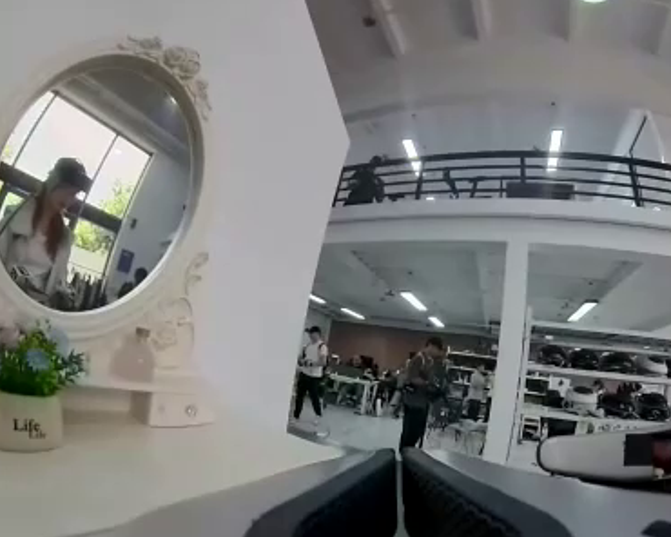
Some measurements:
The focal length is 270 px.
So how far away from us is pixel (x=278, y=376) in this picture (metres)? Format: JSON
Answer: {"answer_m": 0.970}
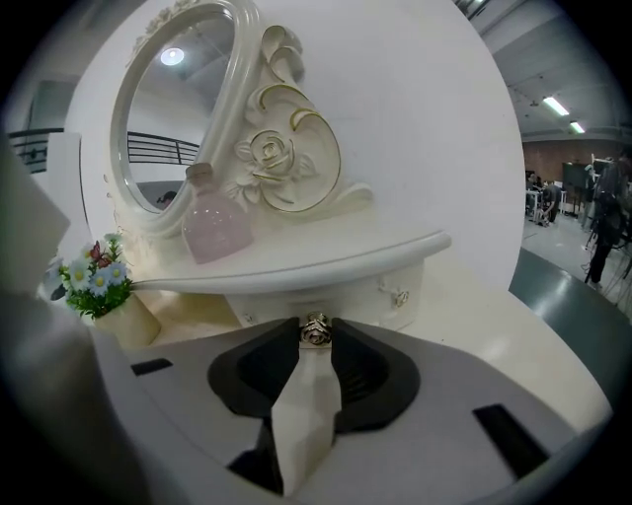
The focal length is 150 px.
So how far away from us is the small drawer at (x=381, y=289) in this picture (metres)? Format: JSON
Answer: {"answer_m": 0.101}
